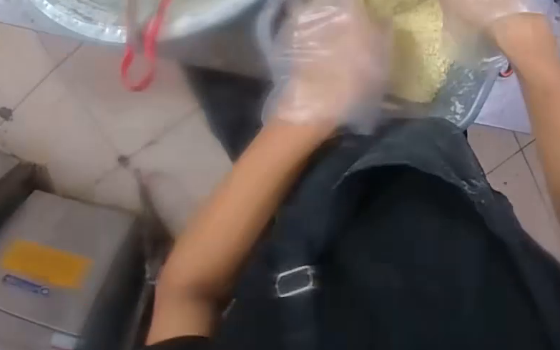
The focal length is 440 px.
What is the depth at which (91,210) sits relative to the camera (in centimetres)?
139.6

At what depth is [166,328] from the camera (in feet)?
1.116

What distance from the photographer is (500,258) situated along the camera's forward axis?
26.1 centimetres

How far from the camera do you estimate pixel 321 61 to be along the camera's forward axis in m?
0.357

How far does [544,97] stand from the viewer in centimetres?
30.4

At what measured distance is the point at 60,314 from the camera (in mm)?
966

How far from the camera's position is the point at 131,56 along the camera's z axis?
0.374 metres
